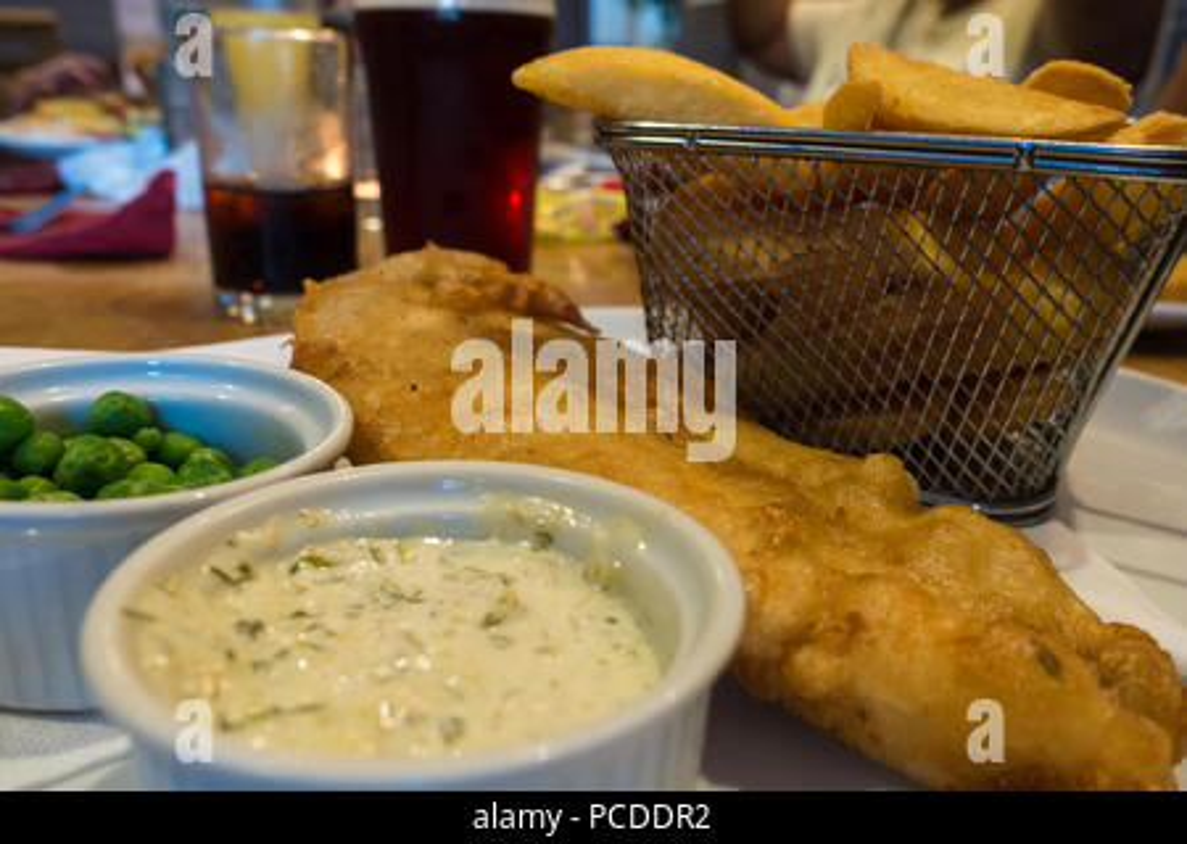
Q1. How wide does the hand have to open to take the green pea at pixel <88, 465>?
A1. 8 millimeters.

Q2. hey which is further back, the ramekin of tartar sauce at pixel <420, 636> or the green pea at pixel <88, 465>
[1] the green pea
[2] the ramekin of tartar sauce
A2. 1

Q3. From end to end, how long is the ramekin of tartar sauce at pixel <420, 636>?
[1] 146 millimeters
[2] 77 millimeters
A3. 2

Q4. The tartar sauce at pixel <394, 642> — real length?
[1] 29 millimeters
[2] 60 millimeters
A4. 2

